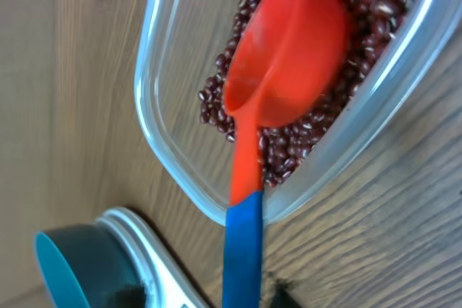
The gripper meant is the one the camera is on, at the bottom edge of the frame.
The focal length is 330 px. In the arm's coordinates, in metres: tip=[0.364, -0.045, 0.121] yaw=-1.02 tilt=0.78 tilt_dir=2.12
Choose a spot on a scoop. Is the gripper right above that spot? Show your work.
Scoop: pixel (292, 47)
Going straight down, the gripper lands at: (381, 175)
Error right in the picture ≈ -0.029 m
Error up in the picture ≈ 0.066 m
Picture right, in the arm's axes = (cos(yaw), sin(yaw)) = (cos(-1.02), sin(-1.02)) = (0.523, -0.852)
Picture up, in the arm's axes = (-sin(yaw), cos(yaw)) = (0.852, 0.523)
Move = error right × picture right + error up × picture up = -0.029 × (0.523, -0.852) + 0.066 × (0.852, 0.523) = (0.041, 0.059) m
Target = tip + move = (0.364, -0.045) + (0.041, 0.059) = (0.405, 0.014) m
Distance to move = √(0.041² + 0.059²) = 0.072 m
Lined up (within 0.02 m)? 0.072 ≥ 0.02, so no
